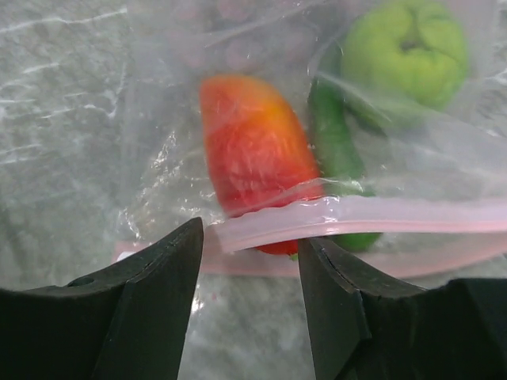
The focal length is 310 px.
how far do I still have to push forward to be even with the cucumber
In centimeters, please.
5.8 centimeters
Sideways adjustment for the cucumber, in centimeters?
right by 5.3 centimeters
